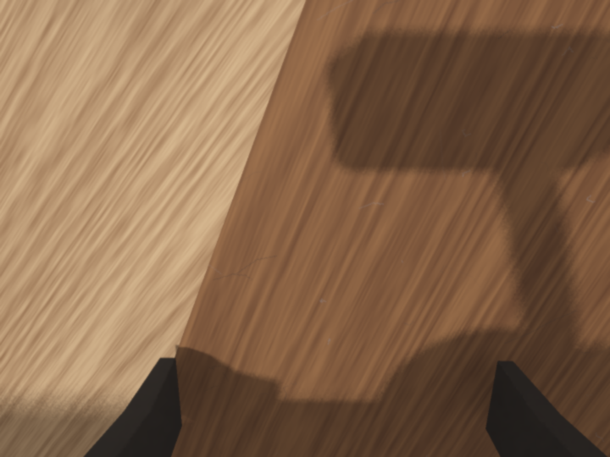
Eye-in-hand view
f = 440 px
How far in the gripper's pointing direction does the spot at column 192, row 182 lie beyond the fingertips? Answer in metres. 0.007 metres
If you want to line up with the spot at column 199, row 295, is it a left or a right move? left
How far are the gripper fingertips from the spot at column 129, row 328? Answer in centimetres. 6.3 centimetres
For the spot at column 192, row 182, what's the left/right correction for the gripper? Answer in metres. left 0.038 metres
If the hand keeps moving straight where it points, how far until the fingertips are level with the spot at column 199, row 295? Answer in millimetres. 6 millimetres
